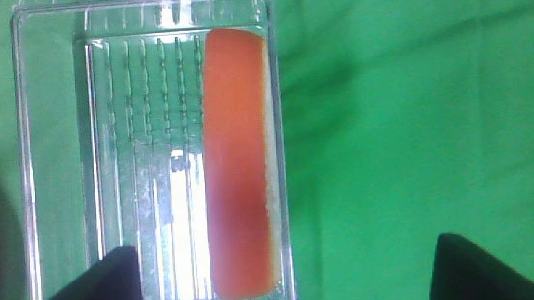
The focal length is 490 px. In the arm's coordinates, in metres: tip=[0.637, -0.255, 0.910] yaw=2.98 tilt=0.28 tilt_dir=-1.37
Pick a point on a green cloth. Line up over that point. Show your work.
Green cloth: at (436, 50)
Where the gripper would land: (300, 171)
Error right in the picture ≈ 0.079 m
Error up in the picture ≈ 0.072 m
Picture right, in the arm's axes = (cos(yaw), sin(yaw)) = (cos(2.98), sin(2.98)) = (-0.987, 0.161)
Picture up, in the arm's axes = (-sin(yaw), cos(yaw)) = (-0.161, -0.987)
Move = error right × picture right + error up × picture up = 0.079 × (-0.987, 0.161) + 0.072 × (-0.161, -0.987) = (-0.090, -0.058) m
Target = tip + move = (0.637, -0.255) + (-0.090, -0.058) = (0.547, -0.313) m
Distance to move = √((-0.090)² + (-0.058)²) = 0.107 m
Lined up before the move (within 0.02 m)? 0.107 ≥ 0.02, so no
